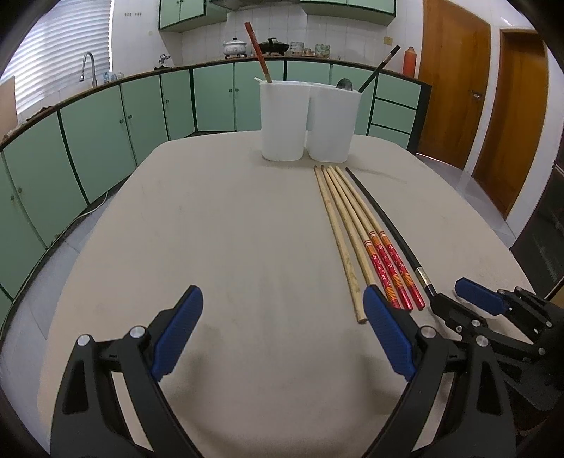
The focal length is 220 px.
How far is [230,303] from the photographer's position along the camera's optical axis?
0.15m

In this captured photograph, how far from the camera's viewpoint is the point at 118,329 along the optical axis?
0.12 meters

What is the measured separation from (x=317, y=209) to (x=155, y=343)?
20.3cm

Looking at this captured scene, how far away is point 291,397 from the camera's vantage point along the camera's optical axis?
0.10m

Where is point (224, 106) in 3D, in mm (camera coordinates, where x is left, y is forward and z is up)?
(564, 1759, 1186)

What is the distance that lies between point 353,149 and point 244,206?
271mm

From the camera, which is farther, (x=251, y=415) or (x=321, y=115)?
(x=321, y=115)

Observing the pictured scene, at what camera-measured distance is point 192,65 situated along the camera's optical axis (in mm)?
1489

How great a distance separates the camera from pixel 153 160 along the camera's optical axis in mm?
340

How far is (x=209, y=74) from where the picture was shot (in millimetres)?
1548

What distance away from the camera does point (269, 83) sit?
0.778 ft

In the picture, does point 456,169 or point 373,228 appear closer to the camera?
point 373,228

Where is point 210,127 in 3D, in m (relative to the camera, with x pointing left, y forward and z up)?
(0.750, 1.943, 1.059)

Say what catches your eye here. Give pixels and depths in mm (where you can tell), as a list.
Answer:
- sink tap [93, 71]
- beige table [229, 228]: 206 mm

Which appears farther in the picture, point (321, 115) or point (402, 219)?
point (321, 115)

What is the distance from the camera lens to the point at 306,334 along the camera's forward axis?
0.432ft

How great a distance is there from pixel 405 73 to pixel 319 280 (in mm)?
2217

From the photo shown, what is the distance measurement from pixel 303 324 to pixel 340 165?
264mm
